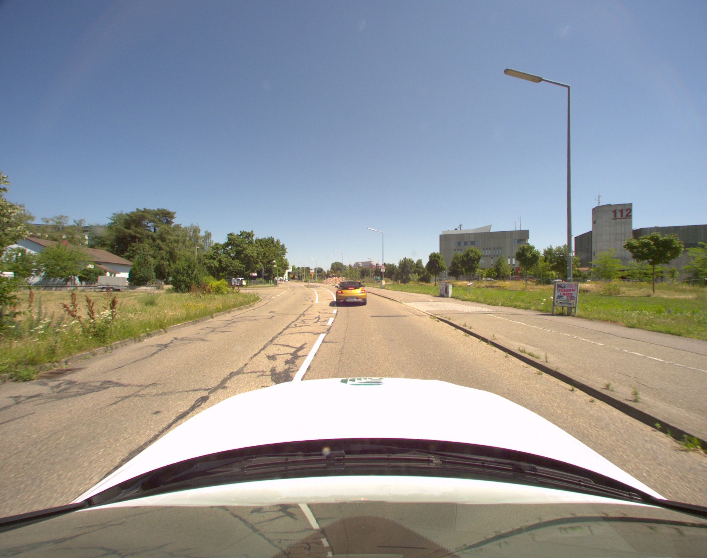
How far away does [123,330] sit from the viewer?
23.1 feet

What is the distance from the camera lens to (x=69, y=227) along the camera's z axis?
253 feet

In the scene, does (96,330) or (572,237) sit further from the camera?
(572,237)

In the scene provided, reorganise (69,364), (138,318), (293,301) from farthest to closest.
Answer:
(293,301) > (138,318) > (69,364)

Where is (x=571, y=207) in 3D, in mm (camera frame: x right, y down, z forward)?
(7706, -2515, 9572)

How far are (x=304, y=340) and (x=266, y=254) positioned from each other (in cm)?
4998

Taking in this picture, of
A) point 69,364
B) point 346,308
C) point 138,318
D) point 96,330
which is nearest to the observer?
point 69,364

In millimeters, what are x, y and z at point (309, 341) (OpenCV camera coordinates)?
(-1227, 1599, 6691)

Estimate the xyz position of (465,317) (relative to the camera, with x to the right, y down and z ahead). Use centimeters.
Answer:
(389, 141, 958)

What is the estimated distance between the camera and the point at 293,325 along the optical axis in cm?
909

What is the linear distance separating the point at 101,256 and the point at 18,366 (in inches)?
2512

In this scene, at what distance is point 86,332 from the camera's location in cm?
633

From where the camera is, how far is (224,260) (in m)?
41.9

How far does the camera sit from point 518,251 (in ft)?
103

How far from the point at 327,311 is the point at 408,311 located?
3.97 m

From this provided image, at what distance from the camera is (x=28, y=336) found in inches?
250

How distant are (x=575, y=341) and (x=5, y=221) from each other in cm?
2135

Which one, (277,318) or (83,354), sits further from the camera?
(277,318)

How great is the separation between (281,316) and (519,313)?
9823 millimetres

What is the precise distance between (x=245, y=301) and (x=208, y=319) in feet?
17.2

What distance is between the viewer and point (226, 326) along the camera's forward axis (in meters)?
9.39

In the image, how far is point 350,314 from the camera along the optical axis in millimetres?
11777

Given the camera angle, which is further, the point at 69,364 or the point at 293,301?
the point at 293,301
